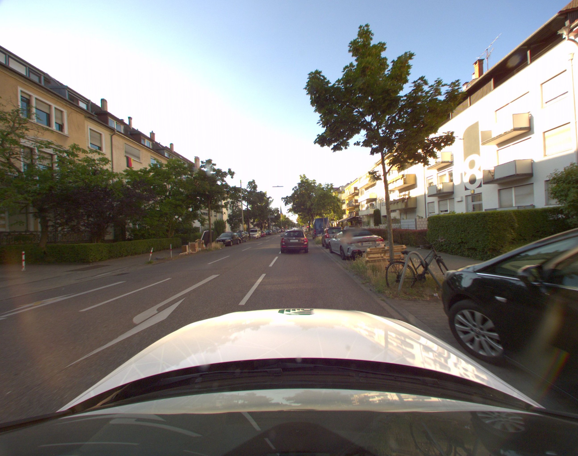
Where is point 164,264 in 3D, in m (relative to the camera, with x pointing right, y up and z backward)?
(-6.83, -2.01, -11.52)

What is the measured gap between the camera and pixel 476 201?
1778cm

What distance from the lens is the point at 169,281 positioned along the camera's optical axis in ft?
22.8

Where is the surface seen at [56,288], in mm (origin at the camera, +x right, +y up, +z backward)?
(-8097, -2080, -7411)

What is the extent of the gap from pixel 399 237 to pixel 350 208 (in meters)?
40.2

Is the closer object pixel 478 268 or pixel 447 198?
pixel 478 268

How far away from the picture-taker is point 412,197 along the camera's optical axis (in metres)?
25.6

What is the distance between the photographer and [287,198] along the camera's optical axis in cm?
3865

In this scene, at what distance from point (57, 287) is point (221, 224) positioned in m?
24.3

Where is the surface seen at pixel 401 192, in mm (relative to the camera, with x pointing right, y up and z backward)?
(14777, 4656, -29521)

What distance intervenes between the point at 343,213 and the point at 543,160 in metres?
49.4

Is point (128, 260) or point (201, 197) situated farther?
point (201, 197)

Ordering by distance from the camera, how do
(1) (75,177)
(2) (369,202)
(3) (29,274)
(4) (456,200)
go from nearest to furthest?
(3) (29,274) < (1) (75,177) < (4) (456,200) < (2) (369,202)

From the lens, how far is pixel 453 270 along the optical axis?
286 centimetres

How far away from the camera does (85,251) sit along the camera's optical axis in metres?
11.7

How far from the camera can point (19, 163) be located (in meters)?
13.8

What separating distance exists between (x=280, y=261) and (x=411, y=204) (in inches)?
857

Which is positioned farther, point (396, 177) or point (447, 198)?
point (396, 177)

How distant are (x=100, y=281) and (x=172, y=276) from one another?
108 inches

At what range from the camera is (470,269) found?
101 inches

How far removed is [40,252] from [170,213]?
27.8 feet

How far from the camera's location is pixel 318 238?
824 inches

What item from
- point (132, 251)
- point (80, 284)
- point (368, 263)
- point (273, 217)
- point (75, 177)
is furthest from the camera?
point (273, 217)
